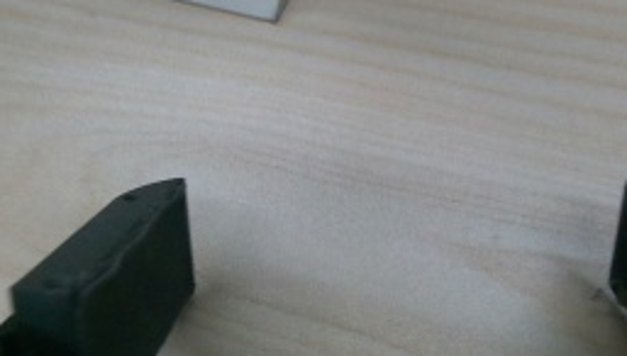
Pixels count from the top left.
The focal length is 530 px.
**Question:** Tell me how far it is between the point at 347,284 and the point at 218,93. Answer in cm.
**Answer:** approximately 5.7cm

**Question:** Report the point-to-point distance between the point at 113,30 and the point at 557,40. Answer in cm.
**Answer:** approximately 11.6cm

**Question:** Which is the far one, the point at 347,284 or the point at 557,40?
**Answer:** the point at 557,40

**Question:** I want to know how far the point at 206,225 is from the point at 362,91. Answer in cm.
**Answer:** approximately 4.8cm

**Question:** camera to the point at 113,30 distance pls
Answer in cm.
**Answer:** approximately 14.3cm

**Question:** What's the range from the camera to the point at 362,91? Answer in cm.
**Answer:** approximately 12.8cm

**Question:** Tell me the distance from the viewpoint to the point at 218,93. Answer in cm.
**Answer:** approximately 13.1cm

